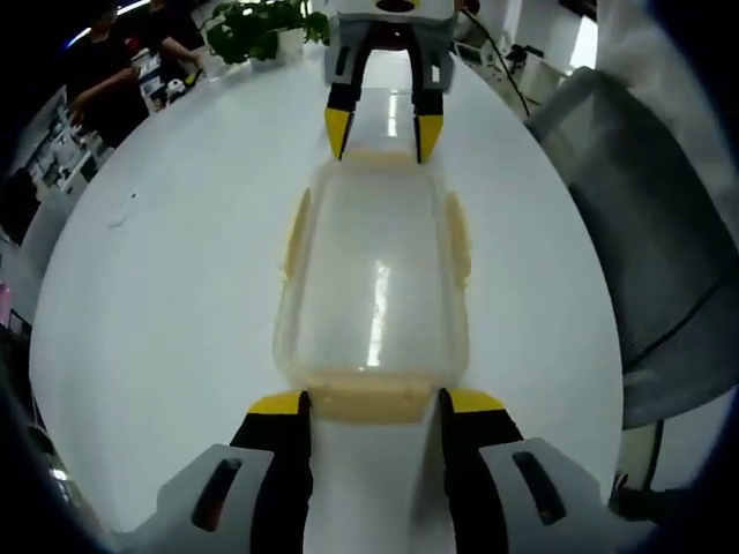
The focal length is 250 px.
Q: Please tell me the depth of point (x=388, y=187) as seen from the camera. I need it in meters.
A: 0.195 meters.
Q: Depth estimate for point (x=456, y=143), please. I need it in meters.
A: 0.234 meters.
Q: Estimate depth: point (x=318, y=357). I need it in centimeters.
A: 13.4 centimeters.
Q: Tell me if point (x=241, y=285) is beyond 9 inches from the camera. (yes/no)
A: No.
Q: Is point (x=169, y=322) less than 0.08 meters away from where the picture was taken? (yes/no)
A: No.
